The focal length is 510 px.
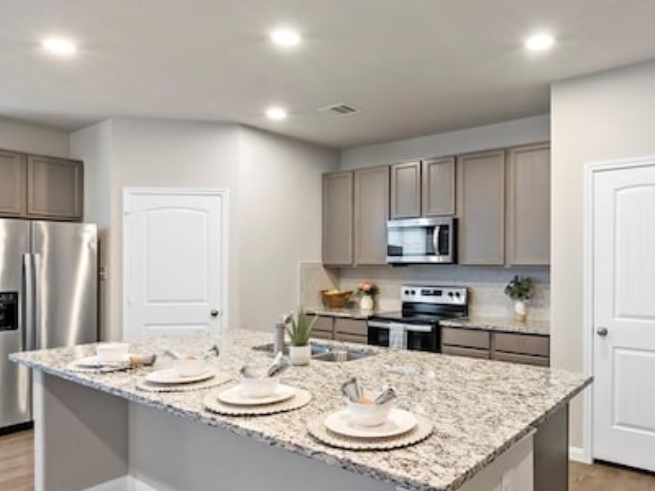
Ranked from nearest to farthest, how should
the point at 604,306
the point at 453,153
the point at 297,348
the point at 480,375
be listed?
the point at 480,375
the point at 297,348
the point at 604,306
the point at 453,153

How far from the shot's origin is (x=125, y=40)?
3085 millimetres

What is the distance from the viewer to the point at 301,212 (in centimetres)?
539

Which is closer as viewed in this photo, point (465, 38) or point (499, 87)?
point (465, 38)

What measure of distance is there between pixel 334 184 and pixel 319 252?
737mm

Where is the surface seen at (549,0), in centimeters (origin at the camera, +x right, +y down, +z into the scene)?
(105, -115, 234)

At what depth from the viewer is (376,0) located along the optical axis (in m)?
2.47

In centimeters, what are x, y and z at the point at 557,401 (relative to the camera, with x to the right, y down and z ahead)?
(80, 54, 168)

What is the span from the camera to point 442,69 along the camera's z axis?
3.30 metres

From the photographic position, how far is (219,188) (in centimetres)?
481

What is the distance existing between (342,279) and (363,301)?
0.58m

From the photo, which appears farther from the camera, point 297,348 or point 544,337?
point 544,337

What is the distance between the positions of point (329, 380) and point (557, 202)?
2168 mm

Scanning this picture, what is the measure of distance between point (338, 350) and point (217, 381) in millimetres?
840

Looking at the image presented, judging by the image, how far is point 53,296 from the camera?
453cm

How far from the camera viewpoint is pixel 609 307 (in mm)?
3085

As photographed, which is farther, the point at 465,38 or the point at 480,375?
the point at 465,38

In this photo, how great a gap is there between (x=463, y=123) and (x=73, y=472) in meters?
3.88

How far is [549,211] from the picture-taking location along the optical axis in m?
3.86

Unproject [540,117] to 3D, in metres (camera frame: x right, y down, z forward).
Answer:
(1.85, -1.11, 4.27)

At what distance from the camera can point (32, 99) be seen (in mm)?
4294

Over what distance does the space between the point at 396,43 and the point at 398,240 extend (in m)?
2.25

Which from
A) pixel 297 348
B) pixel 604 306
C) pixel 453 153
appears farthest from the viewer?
pixel 453 153
